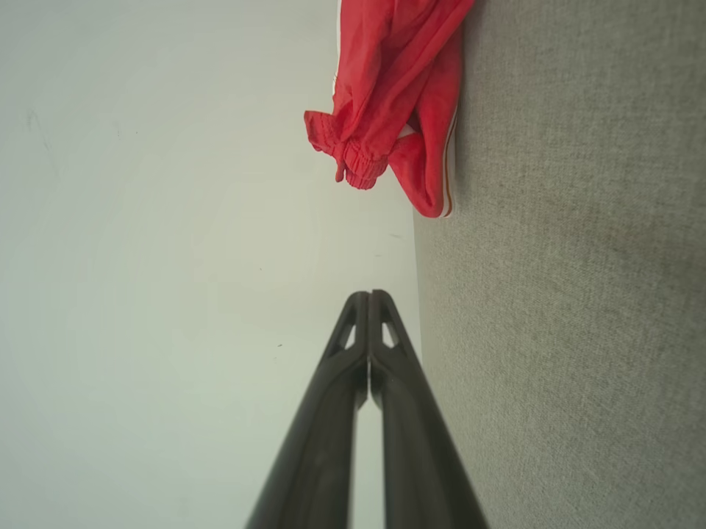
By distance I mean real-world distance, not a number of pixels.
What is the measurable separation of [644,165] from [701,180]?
16mm

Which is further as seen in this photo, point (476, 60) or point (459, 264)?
point (459, 264)

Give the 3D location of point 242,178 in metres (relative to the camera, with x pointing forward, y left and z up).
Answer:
(0.529, 0.156, 0.123)

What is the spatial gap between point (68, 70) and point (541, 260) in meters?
0.571

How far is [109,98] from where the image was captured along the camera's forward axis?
468 millimetres

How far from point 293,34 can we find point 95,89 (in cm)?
25.4

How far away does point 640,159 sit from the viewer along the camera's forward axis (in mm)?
94

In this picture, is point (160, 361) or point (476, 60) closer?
point (476, 60)

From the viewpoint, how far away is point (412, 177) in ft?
0.678

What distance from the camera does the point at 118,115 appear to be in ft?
1.568

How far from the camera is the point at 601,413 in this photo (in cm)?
12.6

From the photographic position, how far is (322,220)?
569 millimetres

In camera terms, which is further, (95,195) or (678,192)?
(95,195)

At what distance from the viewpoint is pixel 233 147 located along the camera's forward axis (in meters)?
0.509

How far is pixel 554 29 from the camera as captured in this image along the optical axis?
11.7 centimetres

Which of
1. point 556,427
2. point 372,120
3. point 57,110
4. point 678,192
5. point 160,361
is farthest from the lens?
point 160,361

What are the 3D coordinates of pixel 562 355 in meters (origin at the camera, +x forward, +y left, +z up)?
(0.142, -0.086, -0.038)

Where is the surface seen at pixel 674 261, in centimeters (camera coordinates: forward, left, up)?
(9.0, -8.7, 0.1)

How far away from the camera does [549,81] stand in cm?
12.4

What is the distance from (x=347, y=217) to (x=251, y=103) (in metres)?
0.204

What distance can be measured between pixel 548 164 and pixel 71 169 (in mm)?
585

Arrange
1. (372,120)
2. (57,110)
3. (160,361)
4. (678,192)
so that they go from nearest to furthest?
(678,192) → (372,120) → (57,110) → (160,361)

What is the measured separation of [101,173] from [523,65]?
55.0 cm
